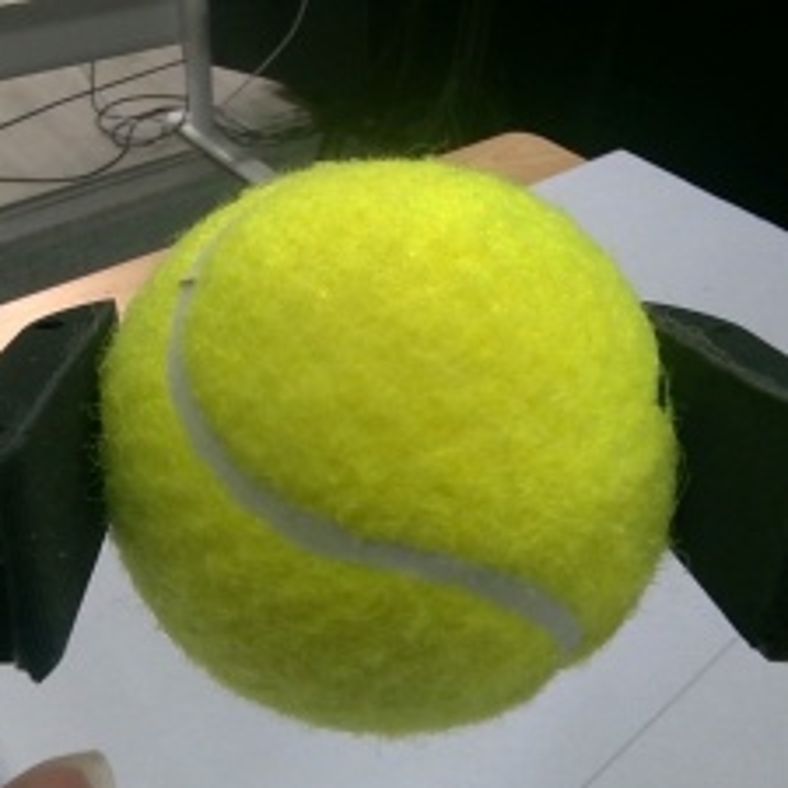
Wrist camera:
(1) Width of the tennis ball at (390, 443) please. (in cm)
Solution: 7.0cm.
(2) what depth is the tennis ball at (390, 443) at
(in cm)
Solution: 7.8cm.
